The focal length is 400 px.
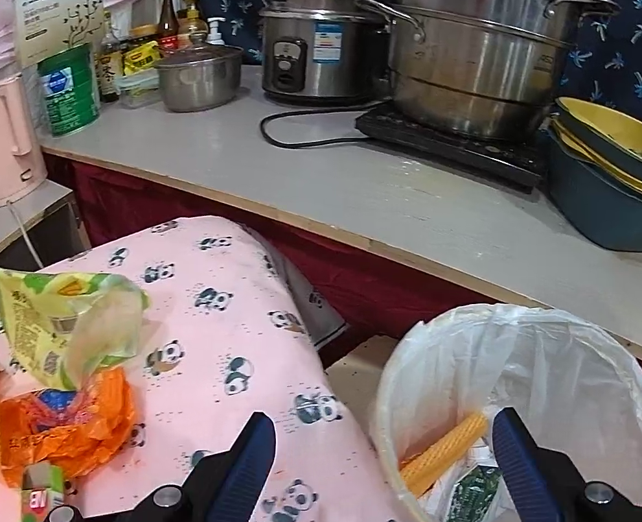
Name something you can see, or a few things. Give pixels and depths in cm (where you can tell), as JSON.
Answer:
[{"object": "orange wrapper", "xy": [76, 427], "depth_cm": 24.0}, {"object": "green-yellow snack bag", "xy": [57, 329], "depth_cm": 27.2}, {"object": "small green carton", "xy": [37, 498]}]

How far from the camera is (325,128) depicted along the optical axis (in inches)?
25.31

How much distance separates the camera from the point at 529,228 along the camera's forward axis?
1.411 feet

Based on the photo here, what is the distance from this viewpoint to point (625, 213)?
1.172 feet

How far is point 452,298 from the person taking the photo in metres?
0.438

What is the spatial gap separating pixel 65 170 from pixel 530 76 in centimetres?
88.6

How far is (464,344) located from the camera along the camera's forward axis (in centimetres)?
35.0

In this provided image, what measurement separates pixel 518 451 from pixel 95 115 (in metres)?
0.979

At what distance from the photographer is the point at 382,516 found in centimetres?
20.9

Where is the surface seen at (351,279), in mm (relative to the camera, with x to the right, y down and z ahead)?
(45, 27, 589)

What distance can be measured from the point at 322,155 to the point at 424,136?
144mm

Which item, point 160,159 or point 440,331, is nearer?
point 440,331

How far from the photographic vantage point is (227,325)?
0.340 metres

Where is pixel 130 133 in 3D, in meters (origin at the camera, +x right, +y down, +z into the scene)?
(-0.366, -0.246, 0.672)

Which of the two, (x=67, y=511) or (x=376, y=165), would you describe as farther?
(x=376, y=165)

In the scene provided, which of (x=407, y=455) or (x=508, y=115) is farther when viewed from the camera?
(x=508, y=115)

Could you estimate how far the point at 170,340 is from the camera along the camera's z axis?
330mm

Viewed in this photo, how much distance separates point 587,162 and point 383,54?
48.4 centimetres
